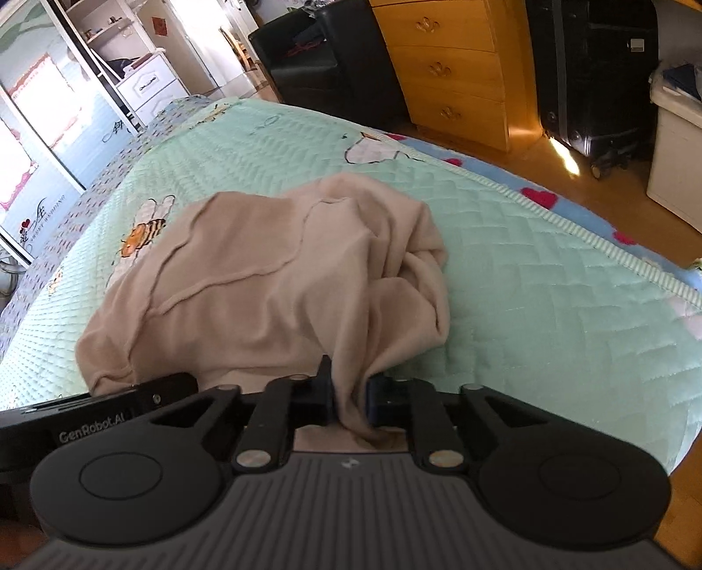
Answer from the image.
Depth-wise, of the black wheeled suitcase located at (592, 75) and point (374, 9), the nearer is the black wheeled suitcase located at (592, 75).
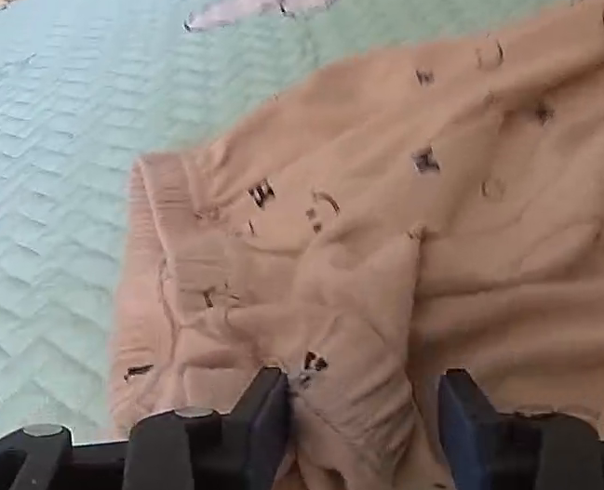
Depth-wise, of the beige garment located at (559, 192) and the green quilt located at (0, 107), the nearer is the beige garment.
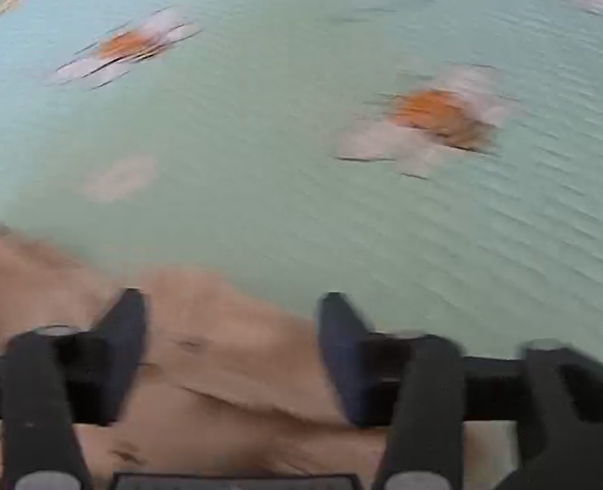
Depth-wise, of point (2, 266) and point (428, 480), the nearer is point (428, 480).
